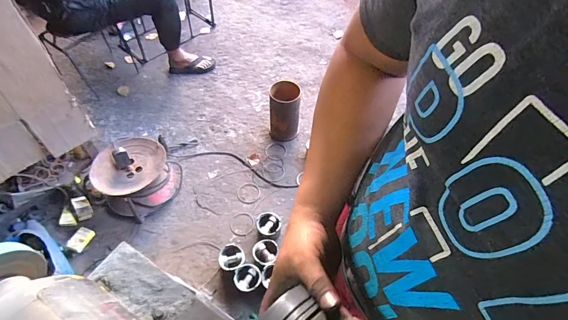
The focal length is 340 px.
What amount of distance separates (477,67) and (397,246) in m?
0.157

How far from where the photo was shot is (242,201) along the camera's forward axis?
1480mm

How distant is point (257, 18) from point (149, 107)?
0.953m

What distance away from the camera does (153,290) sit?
0.485 m

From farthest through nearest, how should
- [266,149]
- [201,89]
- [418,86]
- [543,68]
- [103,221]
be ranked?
[201,89]
[266,149]
[103,221]
[418,86]
[543,68]

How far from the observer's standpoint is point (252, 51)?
6.776 feet

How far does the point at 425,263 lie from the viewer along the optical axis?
0.260 meters

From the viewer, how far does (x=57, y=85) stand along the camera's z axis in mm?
1083

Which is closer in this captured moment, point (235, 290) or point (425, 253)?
point (425, 253)

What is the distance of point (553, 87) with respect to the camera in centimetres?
16.3

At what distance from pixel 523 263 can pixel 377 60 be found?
274mm

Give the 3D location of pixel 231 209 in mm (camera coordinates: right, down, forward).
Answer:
(-224, 211, 1458)

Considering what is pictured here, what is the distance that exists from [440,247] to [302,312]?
5.38 inches

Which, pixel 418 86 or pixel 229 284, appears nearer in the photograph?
pixel 418 86

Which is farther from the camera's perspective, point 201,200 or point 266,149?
point 266,149

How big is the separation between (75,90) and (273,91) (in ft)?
3.528

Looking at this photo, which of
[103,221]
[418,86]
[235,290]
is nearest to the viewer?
[418,86]

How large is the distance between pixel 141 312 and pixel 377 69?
1.450 feet

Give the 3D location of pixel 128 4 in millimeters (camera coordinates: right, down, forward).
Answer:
(-707, -707, 1555)

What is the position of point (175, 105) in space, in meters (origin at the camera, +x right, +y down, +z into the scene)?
(-0.572, -0.285, 1.796)

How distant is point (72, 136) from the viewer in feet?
4.055

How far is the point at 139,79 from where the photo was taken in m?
1.901

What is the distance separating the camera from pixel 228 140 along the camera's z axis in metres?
1.675
